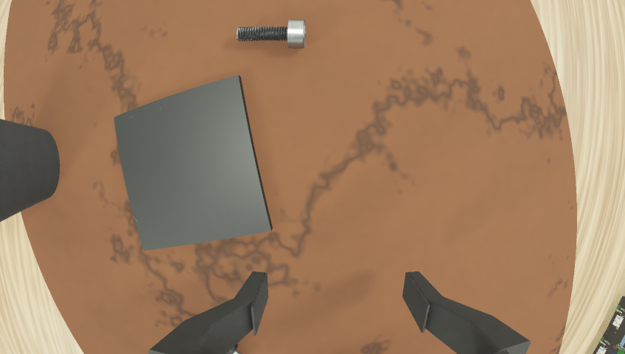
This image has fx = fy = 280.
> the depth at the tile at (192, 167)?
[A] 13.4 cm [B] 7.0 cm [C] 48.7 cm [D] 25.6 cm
[A] 13.4 cm
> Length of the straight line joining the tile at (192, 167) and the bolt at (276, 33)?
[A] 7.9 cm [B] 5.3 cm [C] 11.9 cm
[A] 7.9 cm
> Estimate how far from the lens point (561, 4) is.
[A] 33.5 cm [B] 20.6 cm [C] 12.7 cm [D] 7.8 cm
[C] 12.7 cm
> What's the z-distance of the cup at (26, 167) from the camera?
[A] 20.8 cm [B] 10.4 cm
[B] 10.4 cm
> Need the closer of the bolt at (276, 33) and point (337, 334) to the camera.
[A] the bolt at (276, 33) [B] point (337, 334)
[A] the bolt at (276, 33)
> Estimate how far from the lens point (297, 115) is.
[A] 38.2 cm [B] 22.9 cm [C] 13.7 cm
[C] 13.7 cm
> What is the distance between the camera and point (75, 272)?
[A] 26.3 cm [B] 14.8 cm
[B] 14.8 cm
